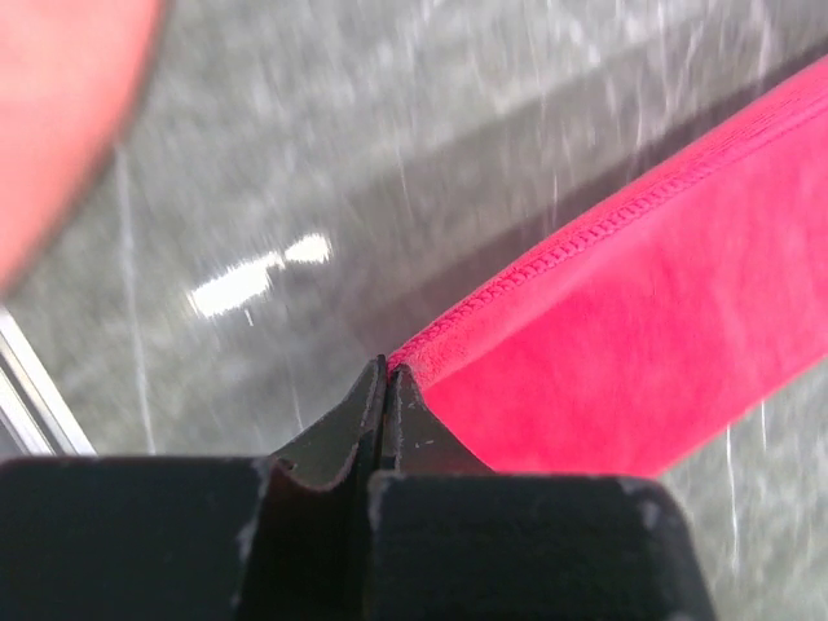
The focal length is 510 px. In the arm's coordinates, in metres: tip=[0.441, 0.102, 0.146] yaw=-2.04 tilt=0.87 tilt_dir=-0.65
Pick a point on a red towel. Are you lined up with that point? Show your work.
Red towel: at (634, 333)
Going straight down, the gripper lands at: (352, 337)
Offset right in the image: about 0.160 m
Offset up in the image: about 0.004 m
Image right, in the arm's axes = (cos(yaw), sin(yaw)) = (cos(-2.04), sin(-2.04)) = (-0.452, -0.892)
Image up, in the arm's axes = (-sin(yaw), cos(yaw)) = (0.892, -0.452)
Move = offset right * image right + offset up * image up = 0.160 * (-0.452, -0.892) + 0.004 * (0.892, -0.452) = (-0.069, -0.145) m
Goal = tip + move = (0.441, 0.102) + (-0.069, -0.145) = (0.372, -0.043) m
Distance to move = sqrt((-0.069)^2 + (-0.145)^2) = 0.161 m
Lined up (within 0.02 m)? 0.161 >= 0.02, so no
